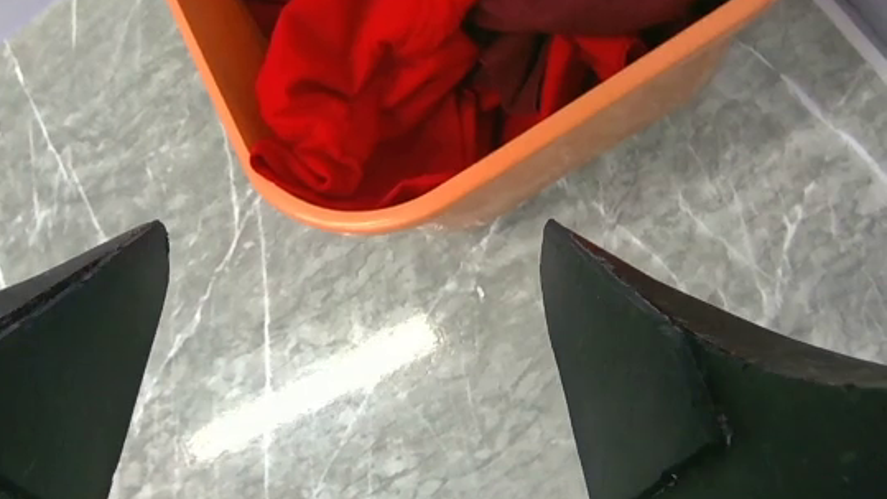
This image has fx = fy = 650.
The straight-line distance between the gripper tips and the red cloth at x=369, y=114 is 16.7 centimeters.
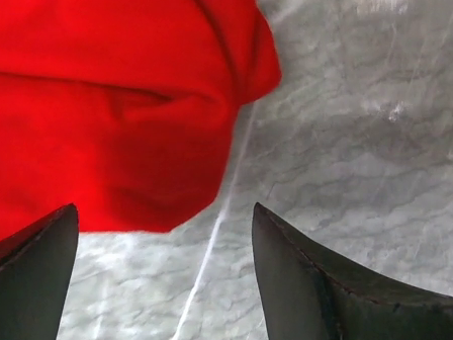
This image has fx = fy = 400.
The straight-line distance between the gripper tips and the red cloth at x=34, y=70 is 8.3 centimeters.
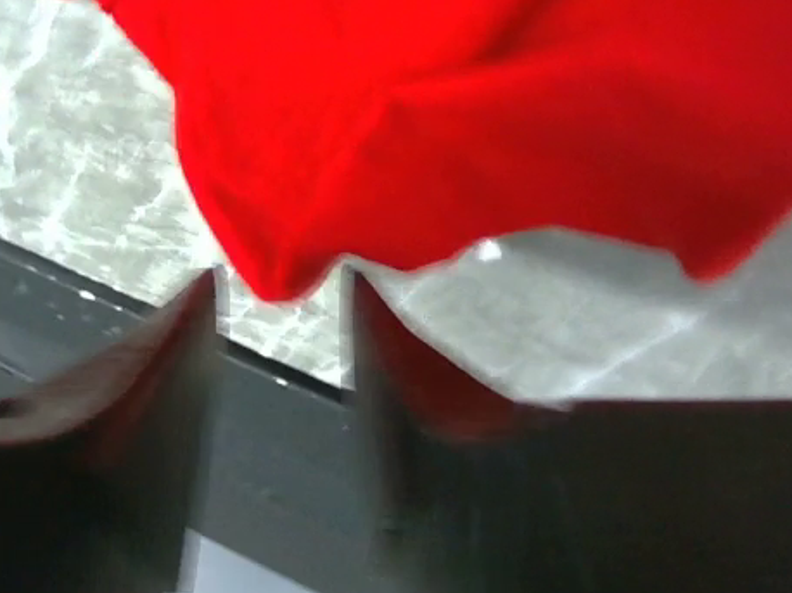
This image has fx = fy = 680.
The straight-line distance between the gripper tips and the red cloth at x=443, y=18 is 6.7 centimeters.
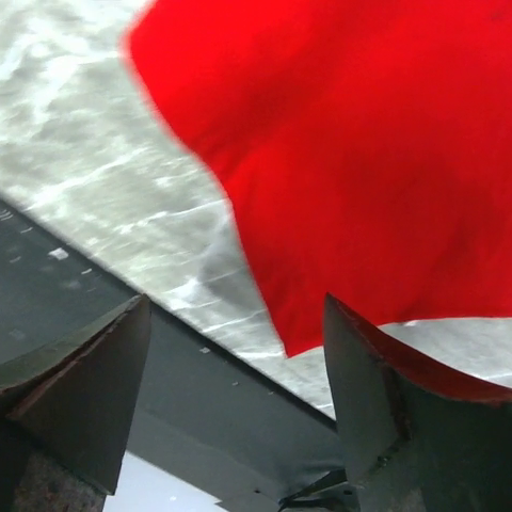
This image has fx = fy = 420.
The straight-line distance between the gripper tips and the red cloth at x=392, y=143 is 7.5 centimeters.
